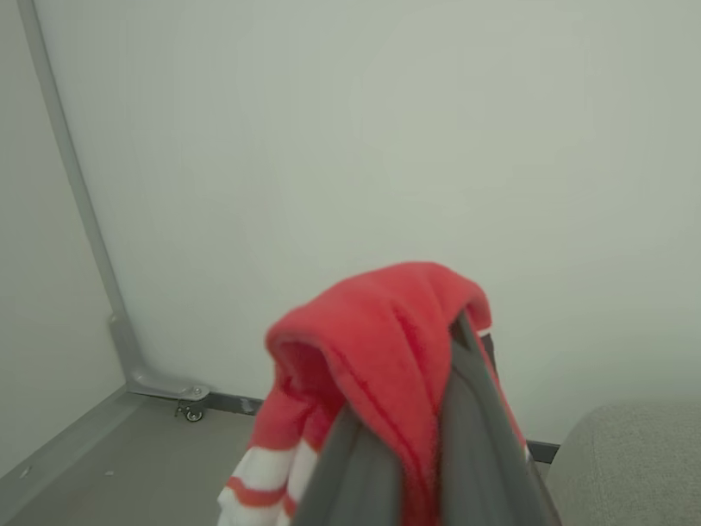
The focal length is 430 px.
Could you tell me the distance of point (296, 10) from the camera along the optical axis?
0.672 meters

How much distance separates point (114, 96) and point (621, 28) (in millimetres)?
872

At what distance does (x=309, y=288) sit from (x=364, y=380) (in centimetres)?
79.0

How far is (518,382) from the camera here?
760 mm

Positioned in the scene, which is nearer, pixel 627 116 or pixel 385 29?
pixel 627 116

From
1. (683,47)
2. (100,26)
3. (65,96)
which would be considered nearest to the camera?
(683,47)

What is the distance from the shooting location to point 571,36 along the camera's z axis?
54.0cm

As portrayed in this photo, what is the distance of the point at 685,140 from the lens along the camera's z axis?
526 millimetres

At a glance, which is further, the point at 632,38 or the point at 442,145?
the point at 442,145

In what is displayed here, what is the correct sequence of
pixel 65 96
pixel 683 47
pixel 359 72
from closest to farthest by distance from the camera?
pixel 683 47, pixel 359 72, pixel 65 96

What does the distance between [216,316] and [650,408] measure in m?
0.833

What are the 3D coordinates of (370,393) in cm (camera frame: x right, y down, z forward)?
(0.3, 2.3, 7.4)

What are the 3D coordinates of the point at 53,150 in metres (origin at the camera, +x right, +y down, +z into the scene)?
(-0.597, -0.227, 0.924)

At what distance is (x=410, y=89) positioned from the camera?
647 mm

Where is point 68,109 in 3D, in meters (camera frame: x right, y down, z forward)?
(-0.567, -0.309, 0.923)

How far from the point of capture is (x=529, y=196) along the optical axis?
63.4 cm

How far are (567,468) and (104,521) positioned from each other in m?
0.834

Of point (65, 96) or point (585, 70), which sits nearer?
point (585, 70)

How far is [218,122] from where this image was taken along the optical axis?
0.801 meters

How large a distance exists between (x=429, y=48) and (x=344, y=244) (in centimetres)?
35.2

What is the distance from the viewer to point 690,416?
40.0 cm

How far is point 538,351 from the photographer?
0.723 metres

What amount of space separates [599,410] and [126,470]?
92.7 cm
